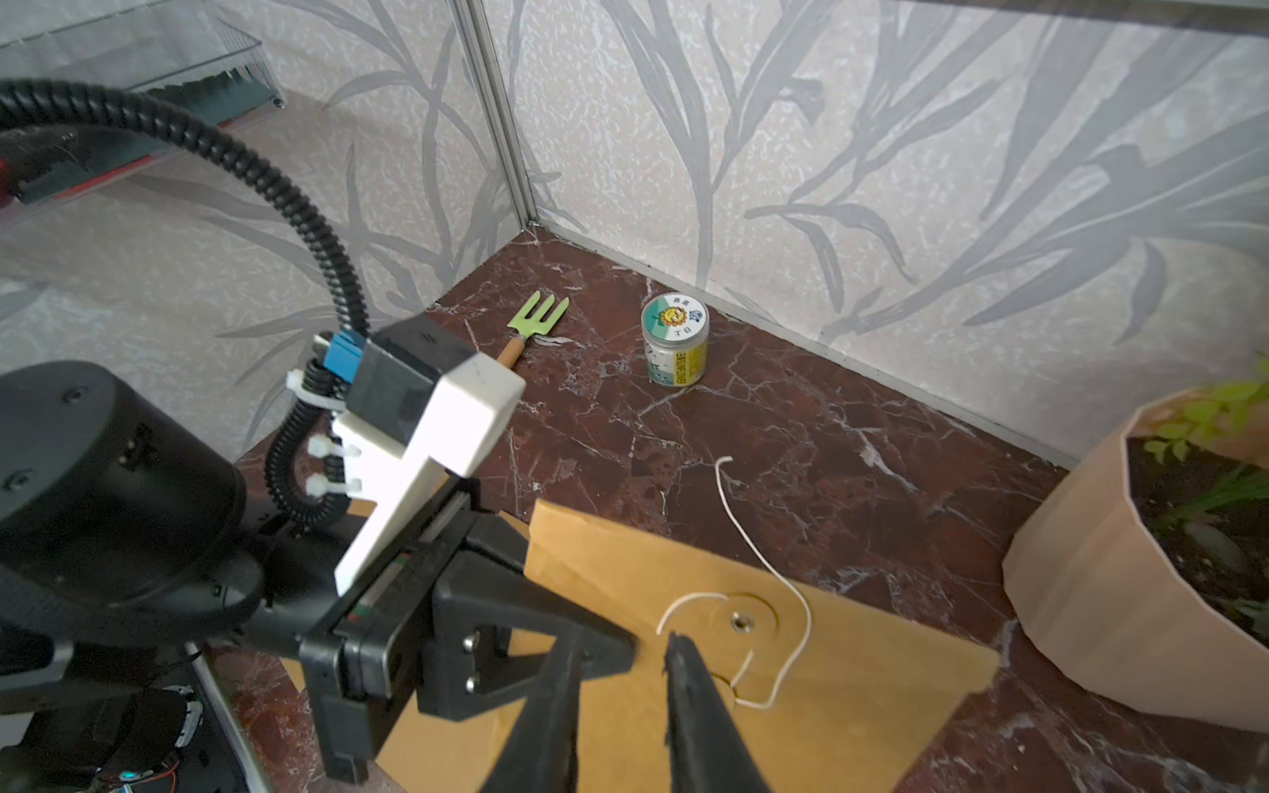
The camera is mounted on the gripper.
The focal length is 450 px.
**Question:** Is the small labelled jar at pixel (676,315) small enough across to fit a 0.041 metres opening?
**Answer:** No

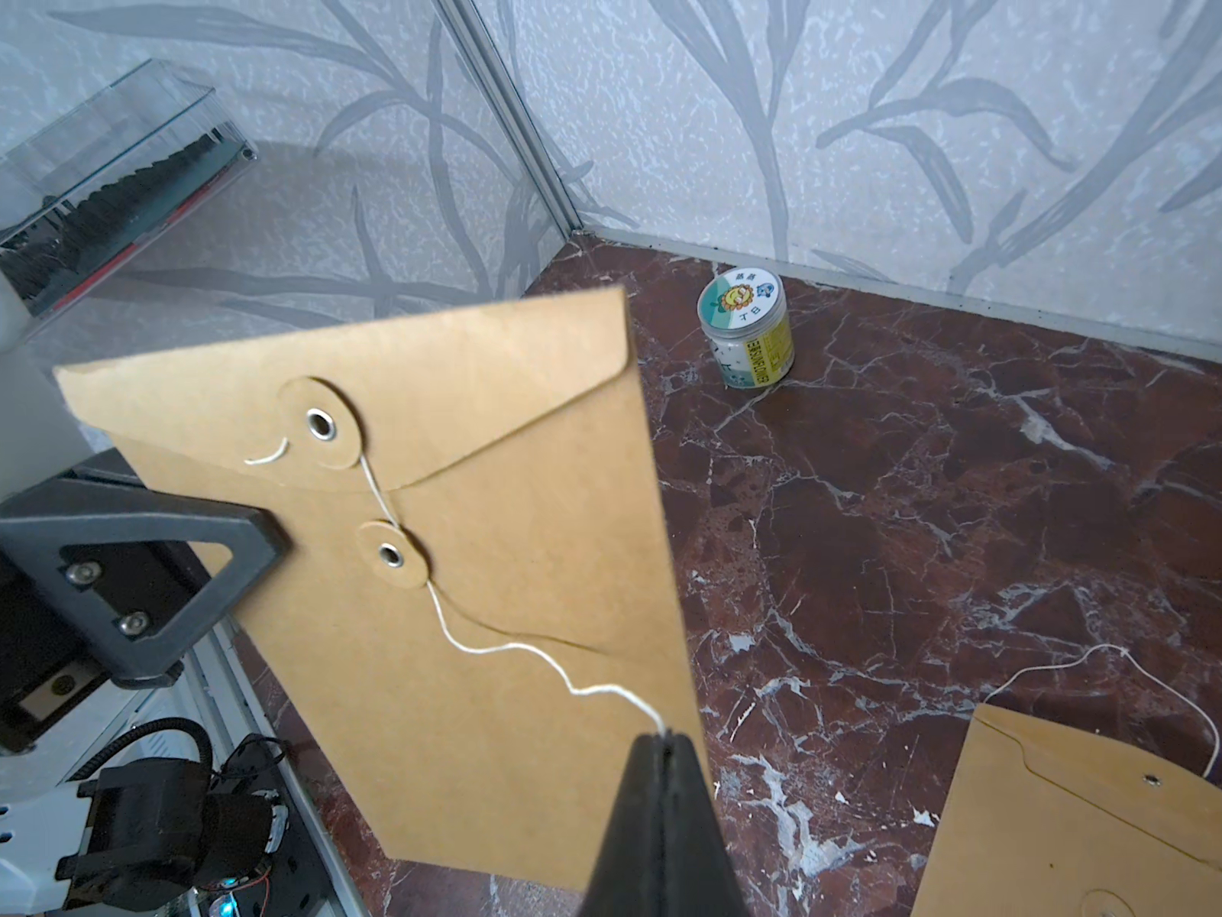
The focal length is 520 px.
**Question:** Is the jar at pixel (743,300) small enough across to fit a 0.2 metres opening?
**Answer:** Yes

